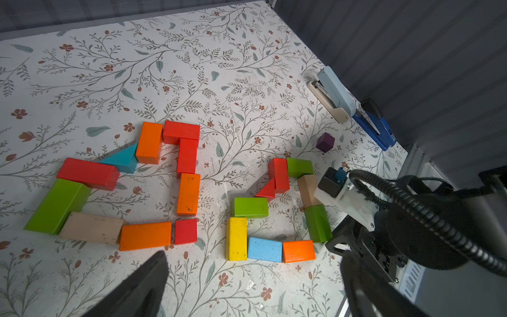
the purple cube sideways correction: 17.4 cm right
fingers closest to the long orange block at <150, 139> or the green block at <249, 207>: the green block
axial distance tip to the purple cube: 33.3 cm
